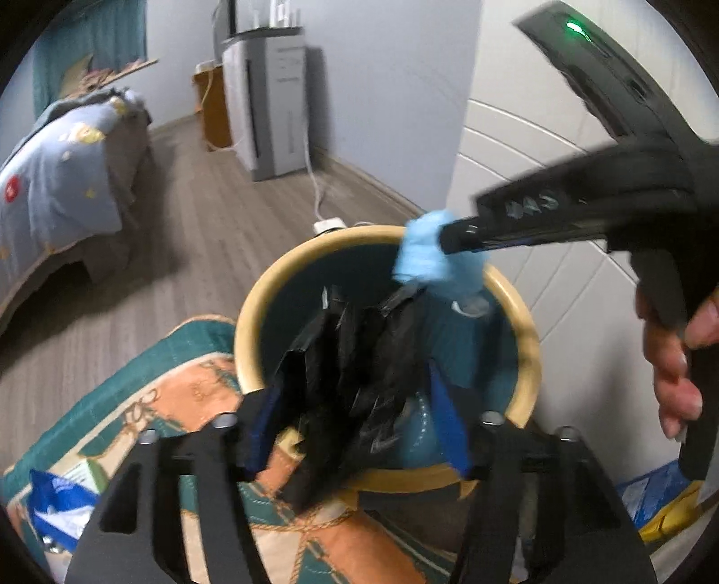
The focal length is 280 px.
Weighing the surface at (503, 346) against the surface at (447, 166) for camera distance, the nearer is the surface at (503, 346).
Between the surface at (505, 271) and the surface at (490, 385), the distance is 20.3 centimetres.
The distance between the lens and the surface at (283, 221) is 76.7 centimetres.
The photo places the surface at (247, 205) at a depth of 82.4 centimetres.
From the viewpoint of this photo, the surface at (241, 223) is 75.7 centimetres away.
As far as I can tell, the surface at (490, 385) is 23.9 centimetres from the camera.
